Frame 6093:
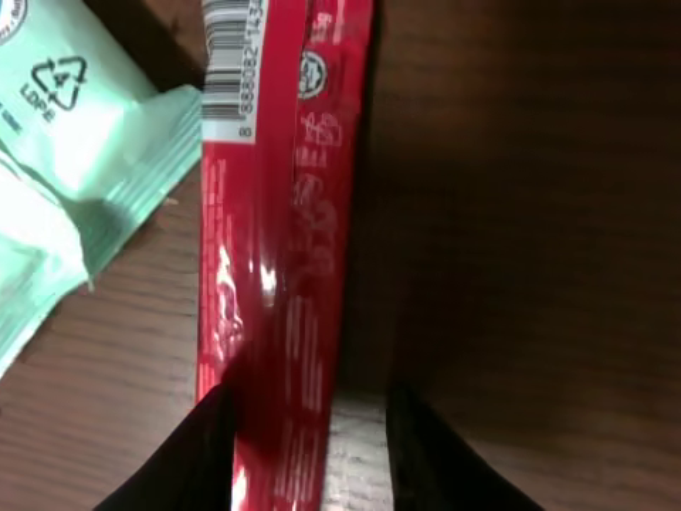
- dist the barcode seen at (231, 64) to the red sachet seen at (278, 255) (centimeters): 3.5
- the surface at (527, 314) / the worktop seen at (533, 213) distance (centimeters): 2.0
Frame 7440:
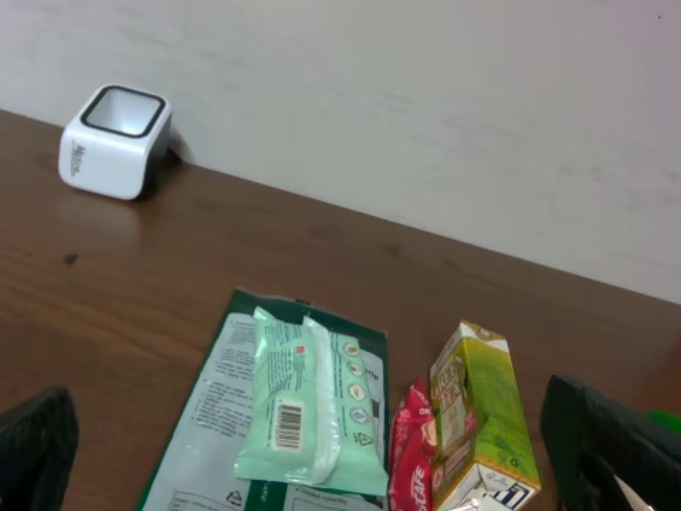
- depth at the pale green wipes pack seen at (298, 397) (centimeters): 27.2
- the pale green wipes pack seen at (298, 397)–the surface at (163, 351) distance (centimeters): 11.1
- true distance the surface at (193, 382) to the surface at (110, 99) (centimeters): 35.5
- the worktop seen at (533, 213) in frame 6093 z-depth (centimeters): 9.2
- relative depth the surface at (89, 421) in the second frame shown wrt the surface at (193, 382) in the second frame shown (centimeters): -4.8
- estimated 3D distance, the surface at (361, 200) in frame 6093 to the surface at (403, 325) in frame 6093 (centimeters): 2.7
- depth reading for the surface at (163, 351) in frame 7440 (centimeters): 31.7
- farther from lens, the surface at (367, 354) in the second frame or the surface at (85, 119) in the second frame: surface at (85, 119) in the second frame
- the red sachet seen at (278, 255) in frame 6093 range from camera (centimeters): 8.5
